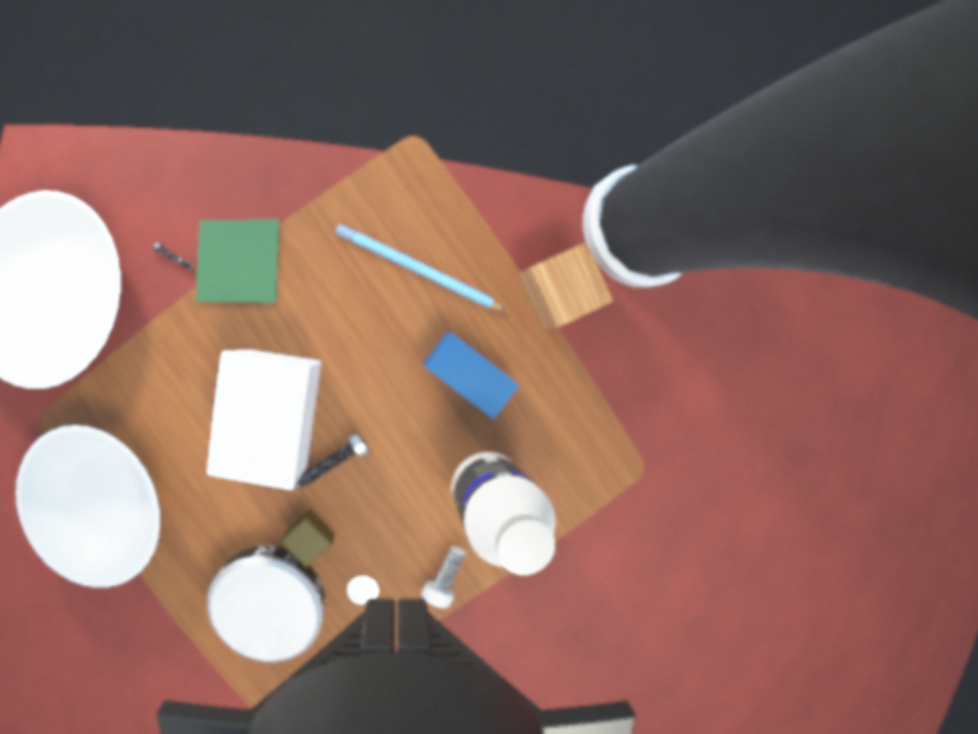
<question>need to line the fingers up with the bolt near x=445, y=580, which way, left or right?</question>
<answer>Going by the photo, right.</answer>
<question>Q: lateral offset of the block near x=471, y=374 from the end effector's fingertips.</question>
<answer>50 mm right to line up with the block near x=471, y=374.</answer>
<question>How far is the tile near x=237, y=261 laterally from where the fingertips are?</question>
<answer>115 mm left, roughly.</answer>
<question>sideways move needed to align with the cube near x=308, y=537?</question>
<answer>About 61 mm left, I think.</answer>
